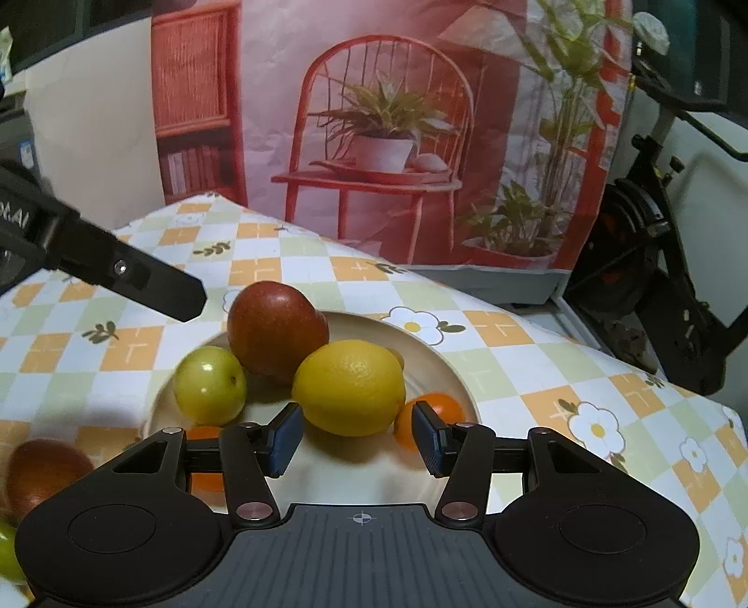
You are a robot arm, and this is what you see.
Input: The pale green apple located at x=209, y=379 gets reached by a sideways scan starting at the image centre if the scan goes which way, right or left?
A. right B. left
Output: B. left
Input: Using pixel coordinates with the origin at the top-left corner, does the pale green apple have a larger x value than the lemon?
A. yes B. no
Output: B. no
